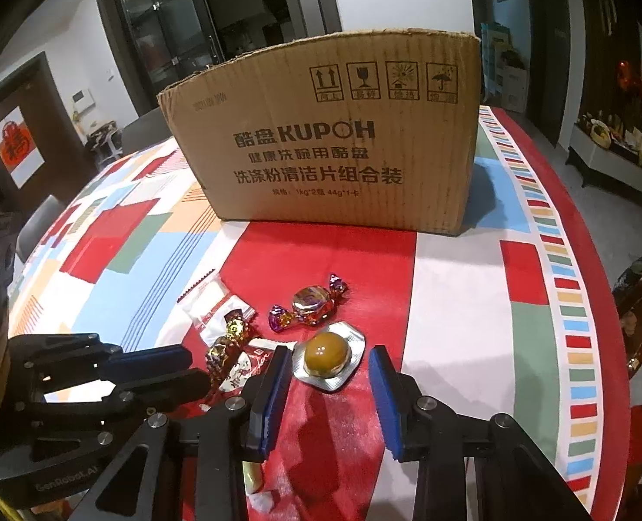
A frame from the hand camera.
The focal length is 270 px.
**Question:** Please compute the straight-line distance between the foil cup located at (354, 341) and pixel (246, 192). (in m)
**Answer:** 0.156

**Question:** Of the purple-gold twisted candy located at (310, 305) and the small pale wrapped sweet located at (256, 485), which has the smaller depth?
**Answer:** small pale wrapped sweet

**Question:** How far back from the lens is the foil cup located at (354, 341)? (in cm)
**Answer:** 15.1

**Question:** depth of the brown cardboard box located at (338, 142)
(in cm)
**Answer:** 16.3

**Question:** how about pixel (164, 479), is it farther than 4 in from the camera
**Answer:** no

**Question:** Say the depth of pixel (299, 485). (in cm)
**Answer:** 10.5

